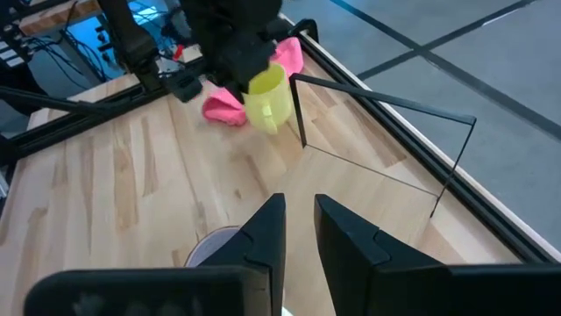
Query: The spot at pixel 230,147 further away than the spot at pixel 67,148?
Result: no
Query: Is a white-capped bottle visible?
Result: no
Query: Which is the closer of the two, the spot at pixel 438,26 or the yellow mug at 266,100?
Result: the yellow mug at 266,100
